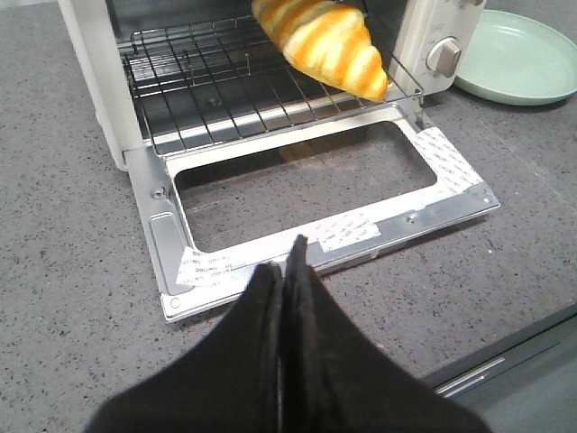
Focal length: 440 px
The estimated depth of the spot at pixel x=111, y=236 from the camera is 14.8 inches.
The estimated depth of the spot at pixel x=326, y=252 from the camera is 13.3 inches.
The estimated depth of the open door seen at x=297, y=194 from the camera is 16.4 inches.
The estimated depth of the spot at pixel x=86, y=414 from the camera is 11.3 inches.
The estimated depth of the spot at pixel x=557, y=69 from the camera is 22.1 inches.
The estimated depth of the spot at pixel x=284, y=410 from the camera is 3.7 inches.
